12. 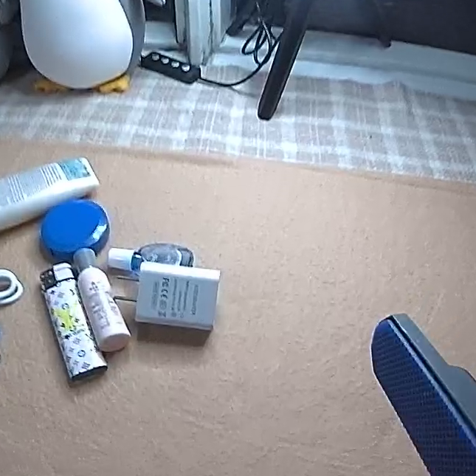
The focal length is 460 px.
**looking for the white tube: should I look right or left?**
left

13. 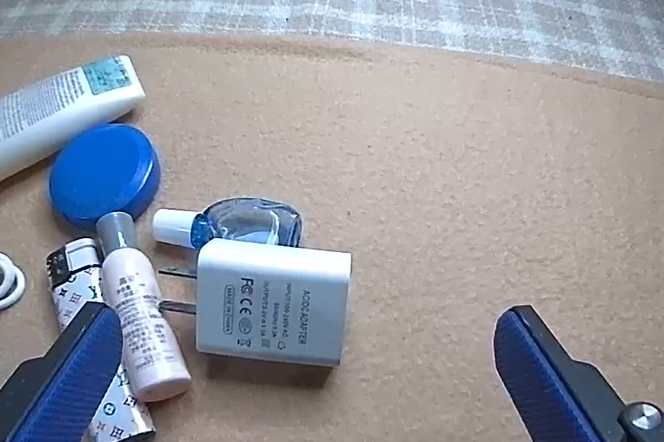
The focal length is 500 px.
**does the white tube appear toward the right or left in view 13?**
left

